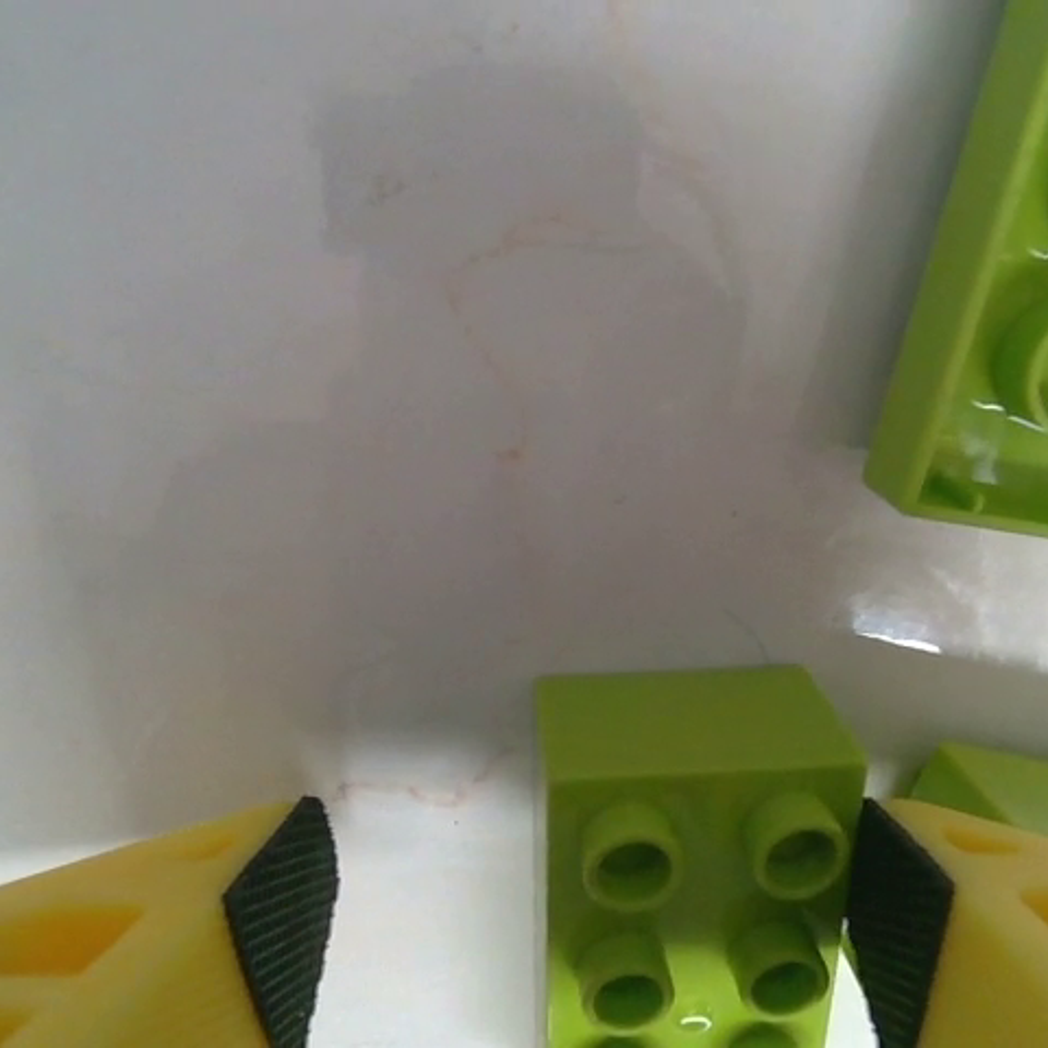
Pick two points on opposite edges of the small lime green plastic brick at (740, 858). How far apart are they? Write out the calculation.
Physical size ≈ 2.9 cm
Endpoints: (547, 865), (848, 855)
Size in the image = sqrt((848 - 547)^2 + (865 - 855)^2) = 301 px
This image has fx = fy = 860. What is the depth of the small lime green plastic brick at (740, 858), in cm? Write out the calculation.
Depth = focal length * physical size / size in the image = 860 * 2.9 / 301 = 8.3 cm
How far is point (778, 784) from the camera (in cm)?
8.3
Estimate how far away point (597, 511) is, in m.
0.091
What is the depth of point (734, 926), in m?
0.088
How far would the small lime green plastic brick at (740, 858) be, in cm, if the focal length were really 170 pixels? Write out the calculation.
Depth = focal length * physical size / size in the image = 170 * 2.9 / 301 = 1.6 cm
